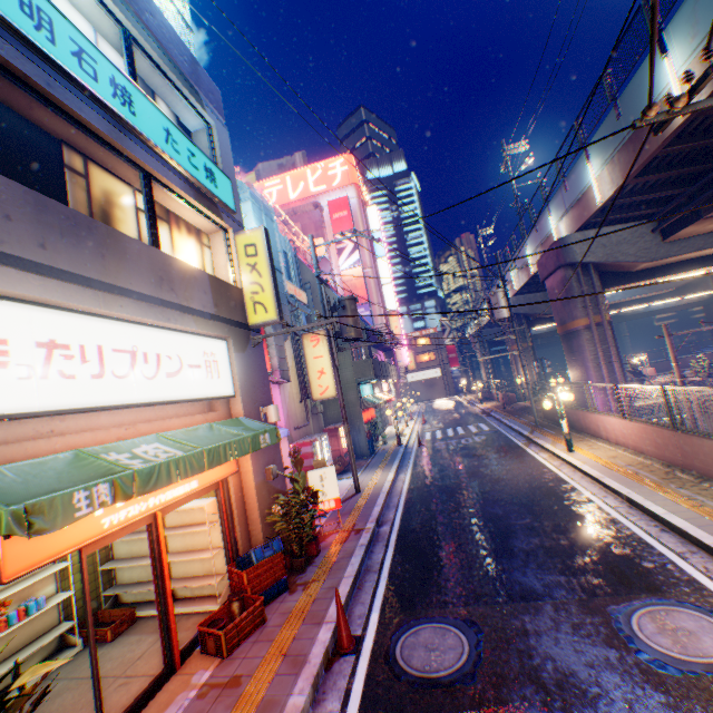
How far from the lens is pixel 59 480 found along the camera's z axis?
3.73 m

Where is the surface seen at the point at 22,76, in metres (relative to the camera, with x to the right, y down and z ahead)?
(-4.30, -3.61, 4.59)

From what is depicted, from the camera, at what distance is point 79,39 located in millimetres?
5461

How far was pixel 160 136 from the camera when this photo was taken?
6.98 meters

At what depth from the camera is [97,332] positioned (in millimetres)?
4941

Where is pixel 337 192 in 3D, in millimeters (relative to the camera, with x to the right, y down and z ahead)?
(-2432, -20497, 44469)

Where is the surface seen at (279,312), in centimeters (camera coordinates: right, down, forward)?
(-196, -112, 904)

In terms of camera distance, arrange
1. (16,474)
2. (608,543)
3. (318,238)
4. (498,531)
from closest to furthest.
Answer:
(16,474), (608,543), (498,531), (318,238)

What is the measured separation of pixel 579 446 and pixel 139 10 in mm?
17822

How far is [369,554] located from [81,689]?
5.40 m

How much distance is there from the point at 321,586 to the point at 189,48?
43.8ft

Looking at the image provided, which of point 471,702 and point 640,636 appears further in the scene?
point 640,636

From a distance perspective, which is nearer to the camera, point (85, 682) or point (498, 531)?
point (85, 682)

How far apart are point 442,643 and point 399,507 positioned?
6120mm

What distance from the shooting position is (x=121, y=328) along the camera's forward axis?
211 inches

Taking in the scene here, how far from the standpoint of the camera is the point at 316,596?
6684 millimetres

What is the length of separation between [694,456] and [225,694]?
1109 centimetres

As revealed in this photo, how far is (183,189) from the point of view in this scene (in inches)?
295

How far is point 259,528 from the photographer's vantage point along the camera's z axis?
25.5 ft

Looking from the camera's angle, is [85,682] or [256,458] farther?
[256,458]

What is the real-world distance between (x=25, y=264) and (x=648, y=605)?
935 centimetres

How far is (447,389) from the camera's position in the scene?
64812mm

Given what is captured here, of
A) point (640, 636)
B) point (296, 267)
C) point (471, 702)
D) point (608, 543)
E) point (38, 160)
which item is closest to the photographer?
point (471, 702)
